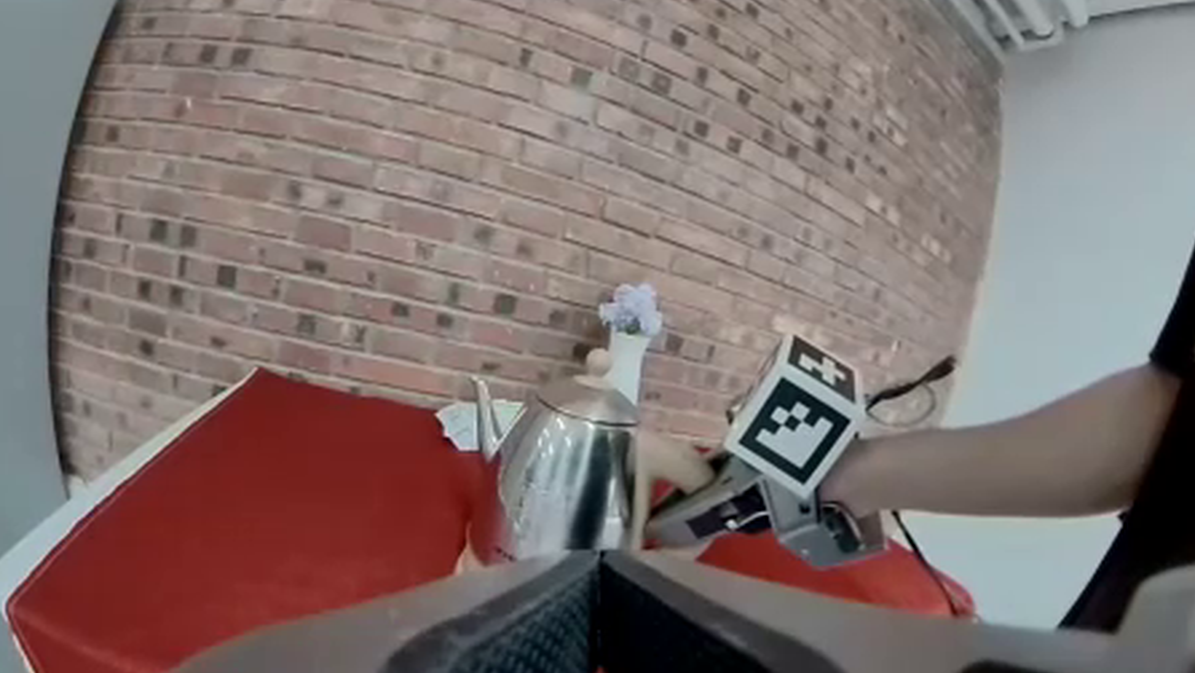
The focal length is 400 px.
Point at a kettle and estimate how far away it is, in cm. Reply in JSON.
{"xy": [561, 492], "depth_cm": 30.1}
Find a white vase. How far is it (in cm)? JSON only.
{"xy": [625, 347], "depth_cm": 75.4}
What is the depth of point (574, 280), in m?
0.80
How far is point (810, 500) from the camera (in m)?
0.23
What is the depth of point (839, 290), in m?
1.01
